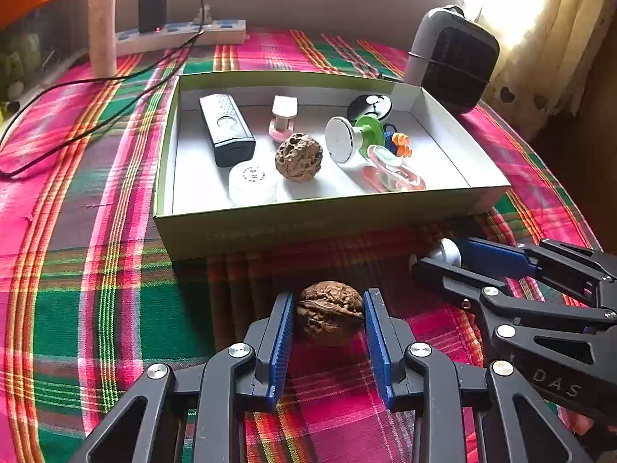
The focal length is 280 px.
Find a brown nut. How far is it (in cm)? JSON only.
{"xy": [329, 309], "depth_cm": 10.7}
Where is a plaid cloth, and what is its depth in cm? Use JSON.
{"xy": [102, 295], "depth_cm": 10.1}
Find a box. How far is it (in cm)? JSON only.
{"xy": [197, 220], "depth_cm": 10.7}
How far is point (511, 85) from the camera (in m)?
0.591
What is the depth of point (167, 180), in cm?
12.8
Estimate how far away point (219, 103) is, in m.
0.175
